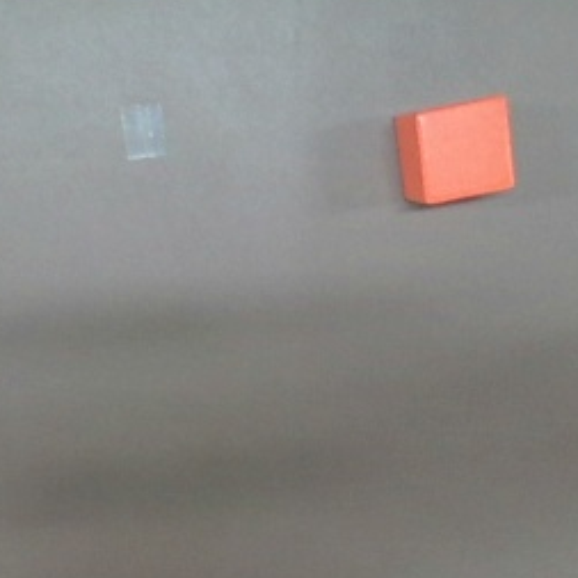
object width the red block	2 in
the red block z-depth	19 in
